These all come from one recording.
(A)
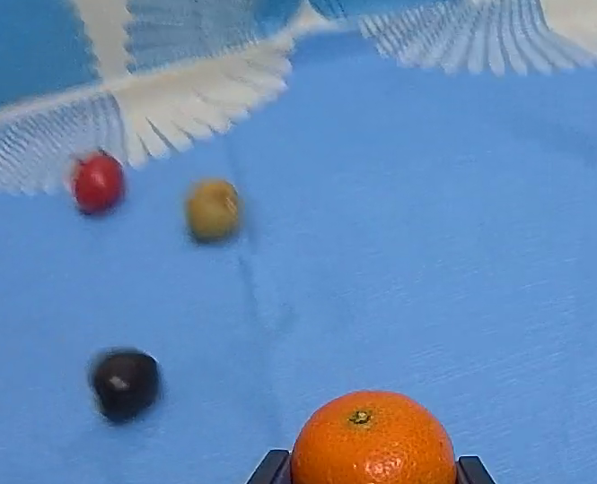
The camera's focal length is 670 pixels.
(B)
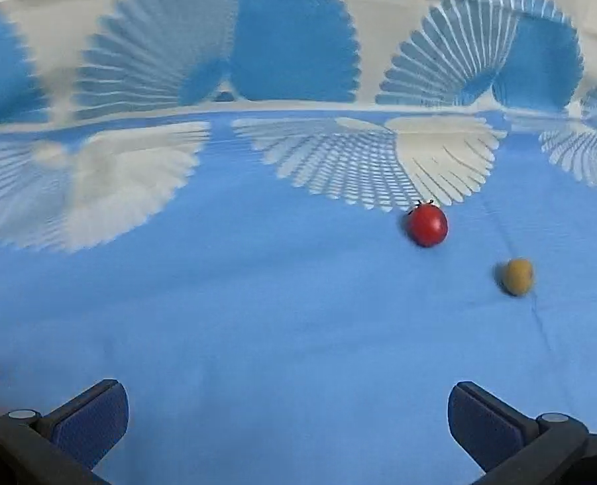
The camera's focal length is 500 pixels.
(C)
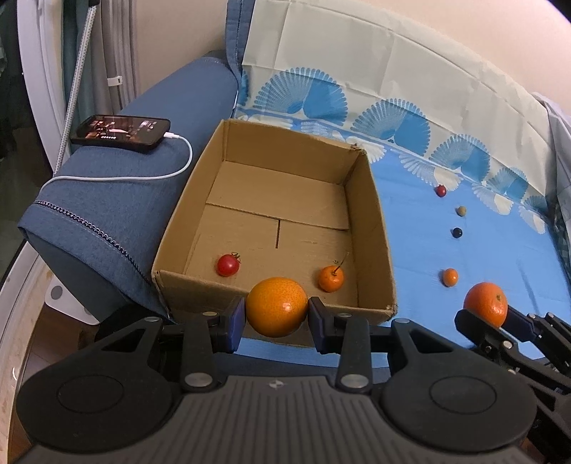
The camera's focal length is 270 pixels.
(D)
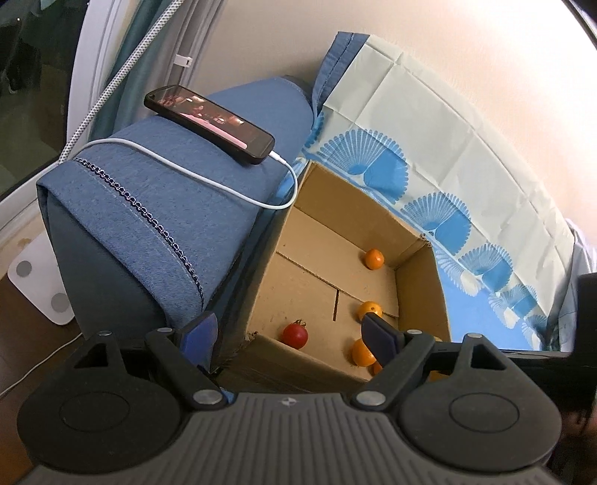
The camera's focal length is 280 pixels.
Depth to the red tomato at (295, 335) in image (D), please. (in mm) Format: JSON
{"answer_mm": 310}
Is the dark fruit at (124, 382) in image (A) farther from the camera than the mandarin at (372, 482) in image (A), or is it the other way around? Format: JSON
{"answer": "dark fruit"}
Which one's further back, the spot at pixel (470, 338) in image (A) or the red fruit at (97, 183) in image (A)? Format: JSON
{"answer": "red fruit at (97, 183) in image (A)"}
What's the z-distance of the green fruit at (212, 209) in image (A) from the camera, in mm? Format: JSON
{"answer_mm": 298}
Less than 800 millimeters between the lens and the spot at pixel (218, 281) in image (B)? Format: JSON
{"answer": true}
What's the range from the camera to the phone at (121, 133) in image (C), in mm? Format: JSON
{"answer_mm": 316}
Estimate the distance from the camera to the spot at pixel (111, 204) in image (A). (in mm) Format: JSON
{"answer_mm": 346}
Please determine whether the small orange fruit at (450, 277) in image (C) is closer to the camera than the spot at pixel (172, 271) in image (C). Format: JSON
{"answer": false}
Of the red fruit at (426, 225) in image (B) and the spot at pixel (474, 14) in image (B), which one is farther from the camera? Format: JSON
{"answer": "spot at pixel (474, 14) in image (B)"}
